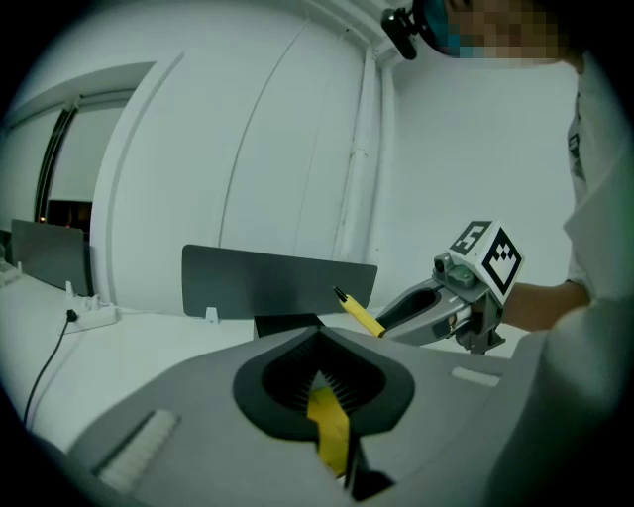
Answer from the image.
depth from camera for the knife near (358, 313)
Answer in centimeters. Number only.
15.7
depth from camera for the spot at pixel (336, 244)
Answer in centimeters. Number only.
72.2
depth from camera for the spot at pixel (192, 281)
Answer in centimeters. Number only.
37.0
depth from camera for the spot at pixel (221, 212)
Answer in centimeters. Number only.
48.3
